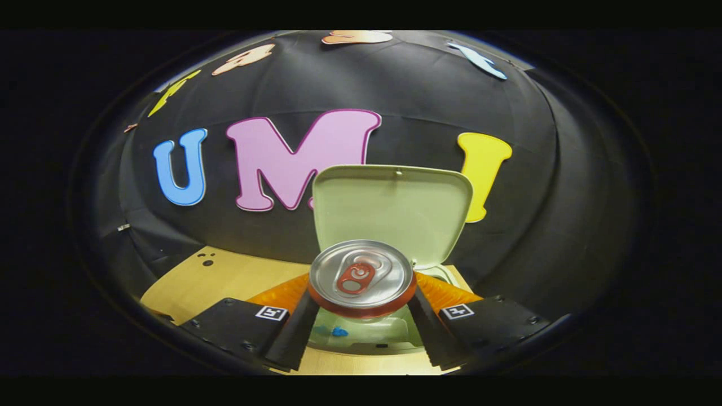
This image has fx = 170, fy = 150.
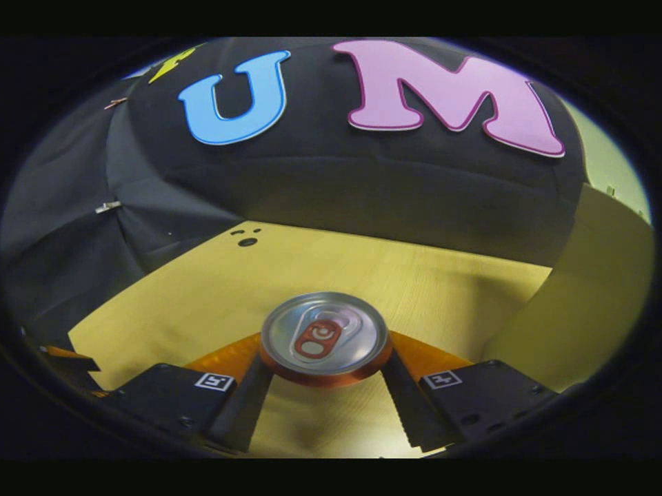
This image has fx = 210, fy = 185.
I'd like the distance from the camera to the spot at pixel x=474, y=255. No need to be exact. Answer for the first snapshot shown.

51 cm from the camera.

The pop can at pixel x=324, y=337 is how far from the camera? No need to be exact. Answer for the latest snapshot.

10 cm, roughly.

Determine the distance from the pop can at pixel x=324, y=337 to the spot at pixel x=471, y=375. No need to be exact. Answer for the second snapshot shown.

I'd say 8 cm.

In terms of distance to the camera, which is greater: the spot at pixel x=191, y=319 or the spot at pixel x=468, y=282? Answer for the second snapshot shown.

The spot at pixel x=468, y=282 is the farther one.

